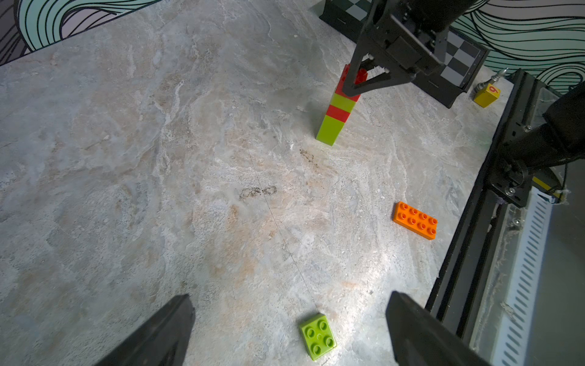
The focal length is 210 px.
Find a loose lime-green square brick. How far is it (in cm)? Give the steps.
Pixel: (318, 336)
Edges: (304, 342), (331, 331)
Apparent size = √((331 − 304)² + (342 − 331)²) = 29 px
Physical size ≈ 3.4 cm
Distance = focal length × physical size ÷ apparent size = 210 × 3.4 ÷ 29 = 24.6 cm
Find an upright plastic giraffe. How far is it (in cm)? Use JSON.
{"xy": [335, 117], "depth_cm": 30.1}
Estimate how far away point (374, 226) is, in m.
0.311
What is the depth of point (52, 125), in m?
0.302
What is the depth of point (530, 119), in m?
0.459
